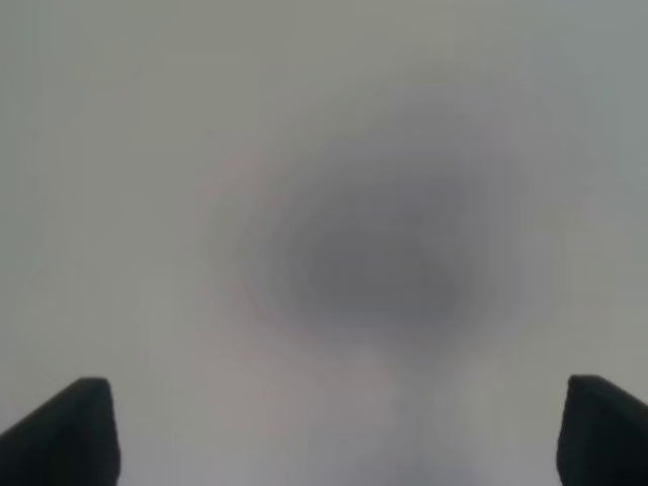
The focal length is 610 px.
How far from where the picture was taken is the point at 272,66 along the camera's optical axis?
0.386 metres

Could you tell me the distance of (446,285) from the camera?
37.0cm

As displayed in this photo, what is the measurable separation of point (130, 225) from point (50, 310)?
0.078 m

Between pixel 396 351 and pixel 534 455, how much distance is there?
0.098m

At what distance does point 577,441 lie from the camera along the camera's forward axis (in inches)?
4.60

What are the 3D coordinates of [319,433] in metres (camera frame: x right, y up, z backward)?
(-0.006, -0.115, -0.378)

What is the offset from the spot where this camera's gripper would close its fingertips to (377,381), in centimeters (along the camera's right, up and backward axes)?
(2.6, -5.2, -25.1)

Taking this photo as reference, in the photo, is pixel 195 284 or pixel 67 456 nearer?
pixel 67 456

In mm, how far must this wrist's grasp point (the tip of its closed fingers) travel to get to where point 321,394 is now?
262

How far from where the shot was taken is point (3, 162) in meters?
0.412

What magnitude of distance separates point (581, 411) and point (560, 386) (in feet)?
0.867

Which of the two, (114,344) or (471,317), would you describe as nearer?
(471,317)

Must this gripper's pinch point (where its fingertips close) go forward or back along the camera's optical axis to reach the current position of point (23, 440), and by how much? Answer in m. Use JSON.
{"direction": "back", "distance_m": 0.031}

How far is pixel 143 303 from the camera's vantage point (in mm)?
397

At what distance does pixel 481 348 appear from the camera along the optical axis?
36.6 cm

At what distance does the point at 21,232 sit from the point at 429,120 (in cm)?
27.5

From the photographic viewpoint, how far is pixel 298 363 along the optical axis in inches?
15.02

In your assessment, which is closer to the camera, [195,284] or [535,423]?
[535,423]

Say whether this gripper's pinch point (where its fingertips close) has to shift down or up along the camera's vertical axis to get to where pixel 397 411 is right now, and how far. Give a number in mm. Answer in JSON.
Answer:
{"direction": "down", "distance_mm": 69}

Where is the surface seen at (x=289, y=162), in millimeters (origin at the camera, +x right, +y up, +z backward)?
(-25, 53, -385)

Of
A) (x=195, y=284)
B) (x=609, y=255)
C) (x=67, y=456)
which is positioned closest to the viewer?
(x=67, y=456)

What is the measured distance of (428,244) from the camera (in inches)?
14.64

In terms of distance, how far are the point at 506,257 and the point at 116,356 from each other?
0.829 ft

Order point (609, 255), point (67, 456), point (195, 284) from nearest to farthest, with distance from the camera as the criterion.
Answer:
point (67, 456)
point (609, 255)
point (195, 284)

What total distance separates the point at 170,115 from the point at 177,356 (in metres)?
0.154

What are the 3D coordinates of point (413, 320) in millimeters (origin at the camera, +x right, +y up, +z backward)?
(51, -45, -372)

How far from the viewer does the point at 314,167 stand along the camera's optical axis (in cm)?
38.2
